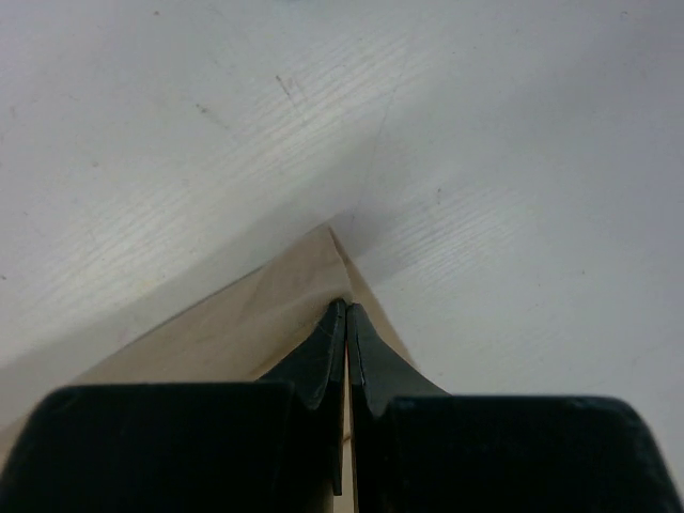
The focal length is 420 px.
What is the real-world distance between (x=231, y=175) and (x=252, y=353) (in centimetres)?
9.8

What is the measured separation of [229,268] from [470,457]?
22.3cm

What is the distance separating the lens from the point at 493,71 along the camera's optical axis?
0.212 meters

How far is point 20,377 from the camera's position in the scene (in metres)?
0.257

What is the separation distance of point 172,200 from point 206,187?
0.021 m

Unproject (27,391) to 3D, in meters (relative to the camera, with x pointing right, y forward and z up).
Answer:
(-0.202, 0.260, -0.080)

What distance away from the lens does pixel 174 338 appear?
0.796ft

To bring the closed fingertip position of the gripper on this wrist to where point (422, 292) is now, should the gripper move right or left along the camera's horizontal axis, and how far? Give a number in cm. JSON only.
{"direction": "right", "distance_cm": 4.3}

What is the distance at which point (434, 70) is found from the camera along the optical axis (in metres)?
0.211

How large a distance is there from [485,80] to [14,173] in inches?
10.00

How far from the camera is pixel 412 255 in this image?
0.782 feet

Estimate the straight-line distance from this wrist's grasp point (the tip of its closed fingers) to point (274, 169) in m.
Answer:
0.108

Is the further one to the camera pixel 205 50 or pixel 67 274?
pixel 67 274

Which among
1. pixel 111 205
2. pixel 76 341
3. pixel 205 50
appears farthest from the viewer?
pixel 76 341

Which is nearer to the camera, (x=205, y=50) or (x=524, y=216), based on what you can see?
(x=205, y=50)

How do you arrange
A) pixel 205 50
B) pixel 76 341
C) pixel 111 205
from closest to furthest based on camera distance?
pixel 205 50 → pixel 111 205 → pixel 76 341

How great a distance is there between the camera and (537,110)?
0.217 metres

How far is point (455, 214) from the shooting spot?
232 mm

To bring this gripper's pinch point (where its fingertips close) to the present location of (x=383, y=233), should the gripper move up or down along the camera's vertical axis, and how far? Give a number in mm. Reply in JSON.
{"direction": "up", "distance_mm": 34}

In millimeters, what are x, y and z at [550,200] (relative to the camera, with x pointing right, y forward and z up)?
(111, 231, 35)

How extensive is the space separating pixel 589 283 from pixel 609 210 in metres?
0.044

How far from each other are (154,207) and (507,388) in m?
0.235

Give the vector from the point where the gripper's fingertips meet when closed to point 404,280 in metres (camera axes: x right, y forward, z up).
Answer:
(0.032, 0.093, 0.008)

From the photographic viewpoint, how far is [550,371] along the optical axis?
0.260 m

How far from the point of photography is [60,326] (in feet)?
0.813

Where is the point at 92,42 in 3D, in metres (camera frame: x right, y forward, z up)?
(-0.128, 0.206, 0.110)
